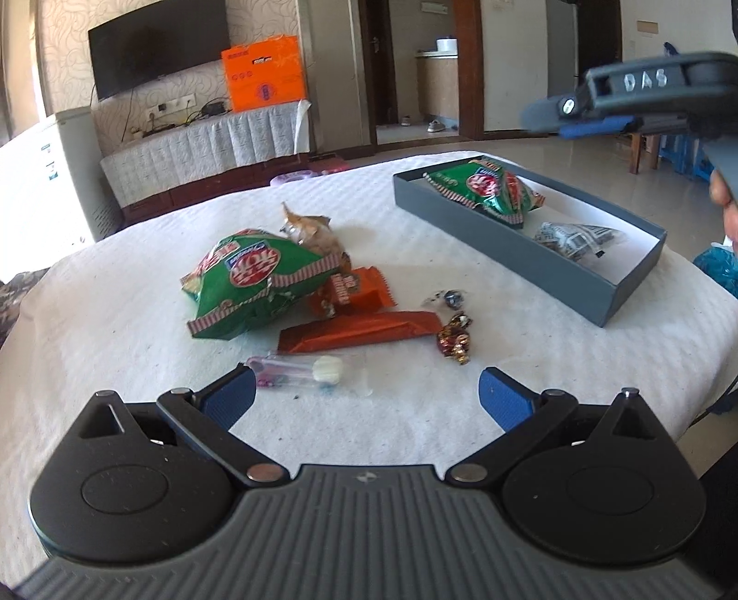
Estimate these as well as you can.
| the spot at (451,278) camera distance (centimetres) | 30.9 |
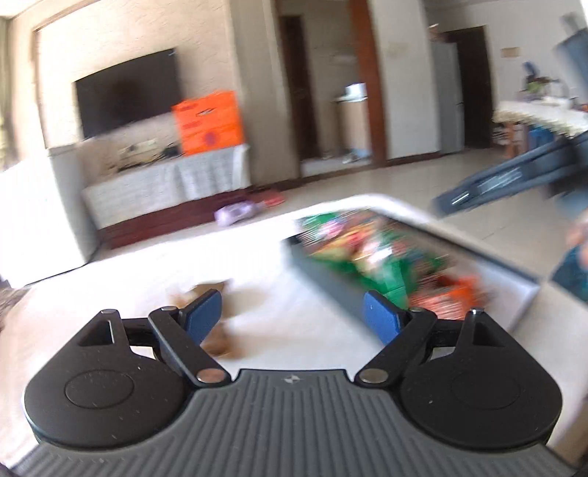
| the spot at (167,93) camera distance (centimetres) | 179.2 |
